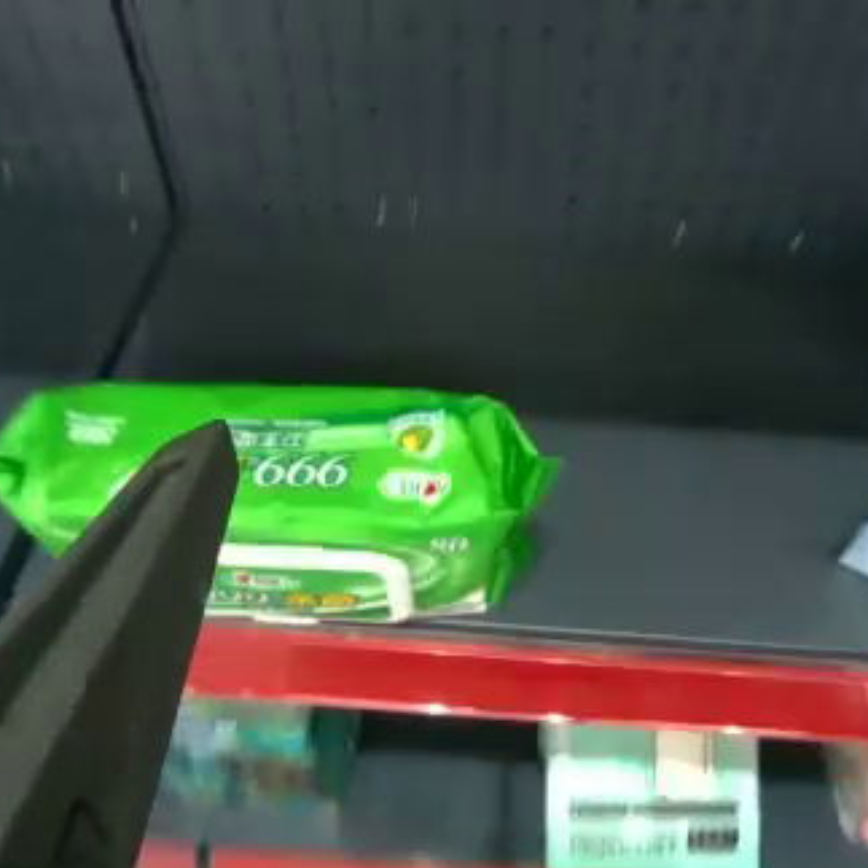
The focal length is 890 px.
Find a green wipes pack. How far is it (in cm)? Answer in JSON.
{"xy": [272, 498], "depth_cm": 33.3}
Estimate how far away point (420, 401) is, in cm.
35.7
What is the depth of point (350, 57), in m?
0.514
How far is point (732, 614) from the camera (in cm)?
41.7
